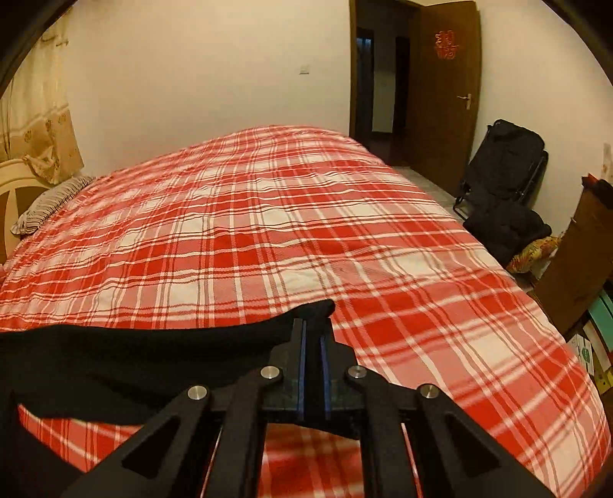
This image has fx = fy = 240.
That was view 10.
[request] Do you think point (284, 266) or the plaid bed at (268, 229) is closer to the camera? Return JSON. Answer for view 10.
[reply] {"value": "point (284, 266)"}
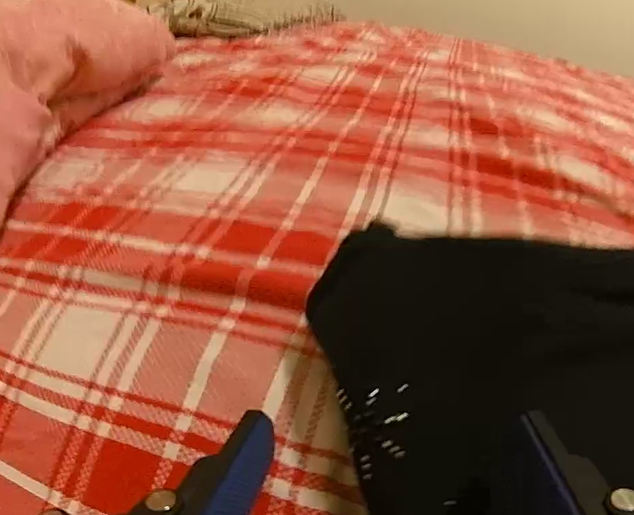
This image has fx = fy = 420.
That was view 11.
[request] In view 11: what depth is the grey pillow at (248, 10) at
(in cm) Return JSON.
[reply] {"value_cm": 93}
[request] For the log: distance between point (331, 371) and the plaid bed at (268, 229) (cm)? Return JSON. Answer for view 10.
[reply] {"value_cm": 34}
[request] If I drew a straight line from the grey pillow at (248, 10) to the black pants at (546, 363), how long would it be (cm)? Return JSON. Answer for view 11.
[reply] {"value_cm": 109}
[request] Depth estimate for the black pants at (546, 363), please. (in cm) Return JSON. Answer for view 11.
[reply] {"value_cm": 14}
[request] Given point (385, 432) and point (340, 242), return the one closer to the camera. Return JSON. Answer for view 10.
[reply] {"value": "point (385, 432)"}
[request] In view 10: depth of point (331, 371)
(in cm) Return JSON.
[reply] {"value_cm": 8}
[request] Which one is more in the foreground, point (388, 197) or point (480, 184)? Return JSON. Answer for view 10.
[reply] {"value": "point (388, 197)"}
